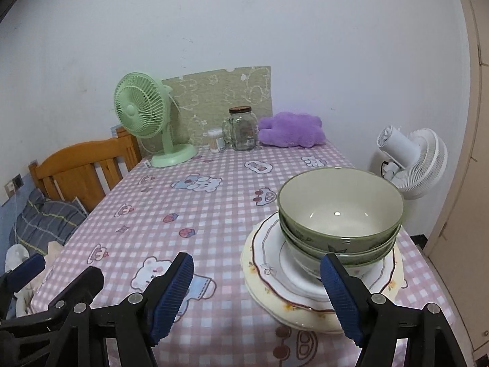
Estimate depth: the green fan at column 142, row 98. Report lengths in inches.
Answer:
18.0
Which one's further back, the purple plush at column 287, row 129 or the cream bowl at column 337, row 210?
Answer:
purple plush
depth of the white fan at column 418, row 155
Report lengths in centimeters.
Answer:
55.5
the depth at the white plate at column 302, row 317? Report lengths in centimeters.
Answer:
17.3
